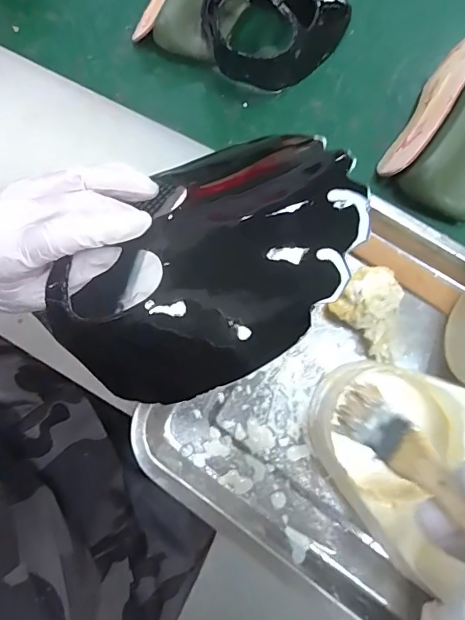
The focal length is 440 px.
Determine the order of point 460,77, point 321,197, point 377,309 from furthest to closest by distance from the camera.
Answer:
point 460,77
point 377,309
point 321,197

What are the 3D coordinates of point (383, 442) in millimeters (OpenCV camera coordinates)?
(69, 57, 216)

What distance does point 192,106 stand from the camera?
0.484m

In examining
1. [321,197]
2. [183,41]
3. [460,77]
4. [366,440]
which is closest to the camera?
[366,440]

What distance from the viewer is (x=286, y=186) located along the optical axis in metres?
0.252

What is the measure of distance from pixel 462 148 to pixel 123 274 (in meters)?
0.348

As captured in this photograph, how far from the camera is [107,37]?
19.61 inches

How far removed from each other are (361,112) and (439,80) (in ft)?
0.275

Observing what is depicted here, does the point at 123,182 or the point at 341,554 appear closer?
the point at 123,182

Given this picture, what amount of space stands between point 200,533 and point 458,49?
58.2 centimetres

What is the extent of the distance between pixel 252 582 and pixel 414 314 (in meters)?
1.082

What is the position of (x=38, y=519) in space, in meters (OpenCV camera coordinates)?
(-0.133, 0.138, 0.331)

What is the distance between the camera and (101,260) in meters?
0.249

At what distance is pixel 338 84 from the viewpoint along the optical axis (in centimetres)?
47.6

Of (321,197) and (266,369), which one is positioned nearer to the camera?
(321,197)

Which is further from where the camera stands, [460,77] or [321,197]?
[460,77]

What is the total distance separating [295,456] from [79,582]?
0.183 meters

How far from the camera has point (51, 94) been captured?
1.424 feet

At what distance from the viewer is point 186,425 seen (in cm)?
37.4

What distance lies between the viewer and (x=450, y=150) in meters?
0.404

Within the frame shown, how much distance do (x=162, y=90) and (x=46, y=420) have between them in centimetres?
37.2

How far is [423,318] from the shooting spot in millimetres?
386

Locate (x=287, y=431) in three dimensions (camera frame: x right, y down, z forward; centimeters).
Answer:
(4.4, 9.1, 37.0)
